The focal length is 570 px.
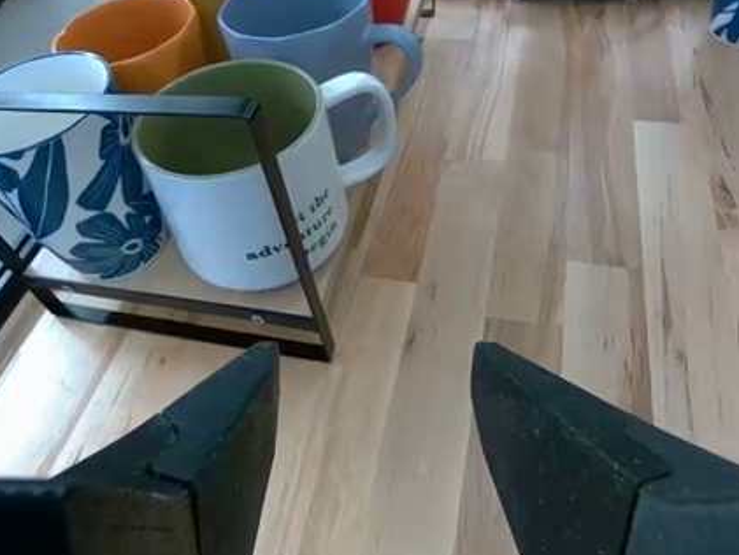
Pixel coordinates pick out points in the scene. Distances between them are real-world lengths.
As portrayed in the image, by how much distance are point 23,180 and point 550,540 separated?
0.268 metres

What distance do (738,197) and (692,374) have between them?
0.143 metres

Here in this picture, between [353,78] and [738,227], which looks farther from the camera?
[738,227]

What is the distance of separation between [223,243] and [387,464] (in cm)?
14.0

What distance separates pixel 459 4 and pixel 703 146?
0.937 ft

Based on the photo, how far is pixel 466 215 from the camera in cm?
39.5

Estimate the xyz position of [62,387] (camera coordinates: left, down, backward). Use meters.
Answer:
(0.190, 0.068, -0.339)

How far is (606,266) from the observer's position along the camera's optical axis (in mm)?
357

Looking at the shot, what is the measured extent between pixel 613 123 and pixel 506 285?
176 mm

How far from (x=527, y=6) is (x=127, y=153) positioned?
0.440 meters

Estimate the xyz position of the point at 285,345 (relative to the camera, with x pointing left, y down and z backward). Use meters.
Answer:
(0.051, 0.040, -0.338)

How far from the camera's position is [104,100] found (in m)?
0.208

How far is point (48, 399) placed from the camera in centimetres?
33.5

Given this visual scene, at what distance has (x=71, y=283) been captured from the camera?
1.090ft

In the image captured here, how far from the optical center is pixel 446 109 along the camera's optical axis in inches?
18.46

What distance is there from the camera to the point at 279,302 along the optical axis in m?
0.304

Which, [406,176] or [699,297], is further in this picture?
[406,176]

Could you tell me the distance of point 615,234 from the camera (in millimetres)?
371

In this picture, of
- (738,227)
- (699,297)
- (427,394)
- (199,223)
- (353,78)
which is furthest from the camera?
(738,227)

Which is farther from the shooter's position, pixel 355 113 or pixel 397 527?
pixel 355 113

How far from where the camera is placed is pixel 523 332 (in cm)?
33.3

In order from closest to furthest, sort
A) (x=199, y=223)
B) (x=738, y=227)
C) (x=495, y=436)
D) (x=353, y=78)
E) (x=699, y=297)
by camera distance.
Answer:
1. (x=495, y=436)
2. (x=199, y=223)
3. (x=353, y=78)
4. (x=699, y=297)
5. (x=738, y=227)

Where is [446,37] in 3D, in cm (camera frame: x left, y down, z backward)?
(-7.2, -22.6, -53.8)
